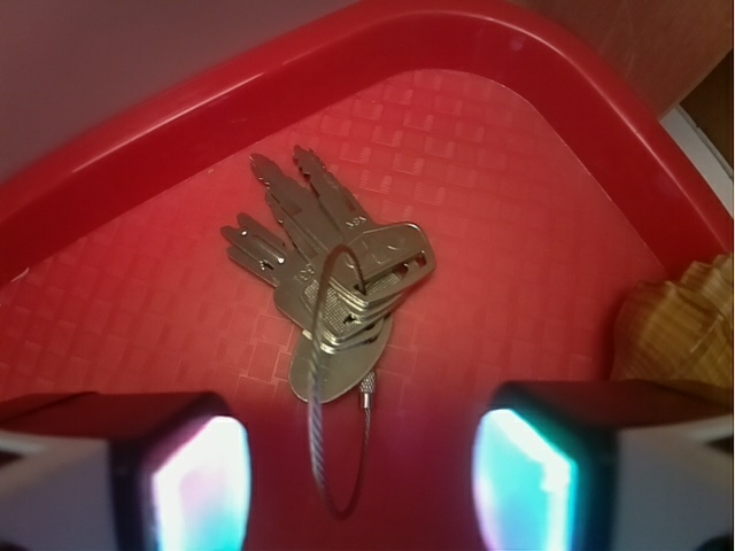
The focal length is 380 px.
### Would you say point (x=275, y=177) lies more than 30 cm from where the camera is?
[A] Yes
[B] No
[B]

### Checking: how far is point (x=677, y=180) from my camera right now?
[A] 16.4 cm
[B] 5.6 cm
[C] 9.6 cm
[C]

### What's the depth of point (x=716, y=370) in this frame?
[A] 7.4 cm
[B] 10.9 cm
[A]

